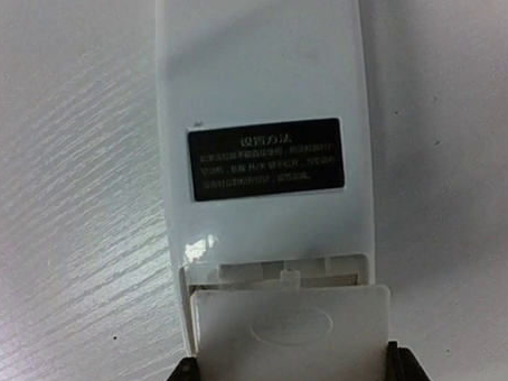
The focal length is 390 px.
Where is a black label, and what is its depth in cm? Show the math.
Location: (272, 157)
Edge pixels: (192, 167), (341, 152)
Size in pixels = √((341 - 192)² + (167 - 152)²) = 150 px
True size ≈ 3.7 cm
Distance from the camera = focal length · true size / size in pixels = 390 · 3.7 / 150 = 9.6 cm
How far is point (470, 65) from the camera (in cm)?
11.0
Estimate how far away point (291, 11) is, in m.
0.09
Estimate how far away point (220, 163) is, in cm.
9.2
